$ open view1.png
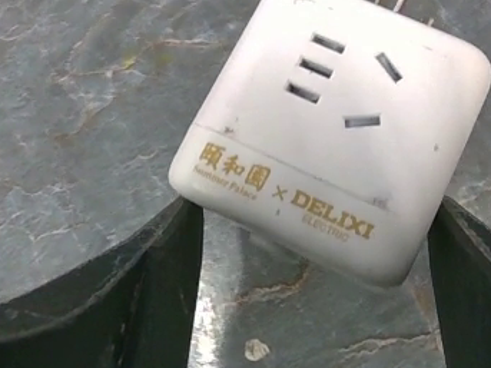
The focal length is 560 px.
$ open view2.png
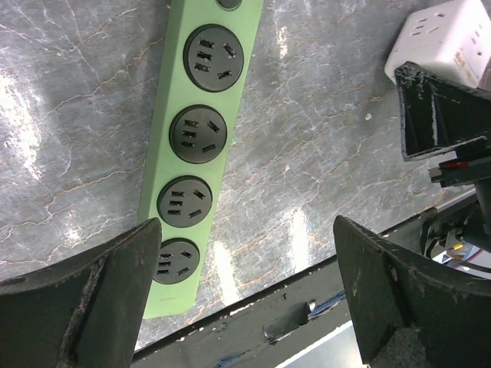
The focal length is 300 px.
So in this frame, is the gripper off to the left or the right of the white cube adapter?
left
